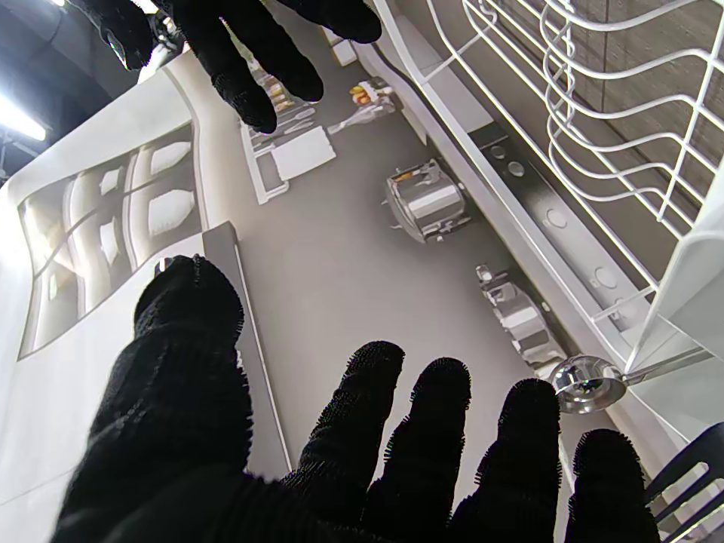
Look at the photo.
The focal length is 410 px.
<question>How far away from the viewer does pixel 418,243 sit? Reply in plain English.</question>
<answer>Maybe 544 mm.</answer>
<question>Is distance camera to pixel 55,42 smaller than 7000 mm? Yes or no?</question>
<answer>Yes.</answer>
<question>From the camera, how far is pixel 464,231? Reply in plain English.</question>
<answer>535 mm, roughly.</answer>
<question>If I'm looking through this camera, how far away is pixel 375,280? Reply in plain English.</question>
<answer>The camera is 536 mm from pixel 375,280.</answer>
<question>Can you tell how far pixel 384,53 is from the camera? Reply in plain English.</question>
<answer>I'd estimate 796 mm.</answer>
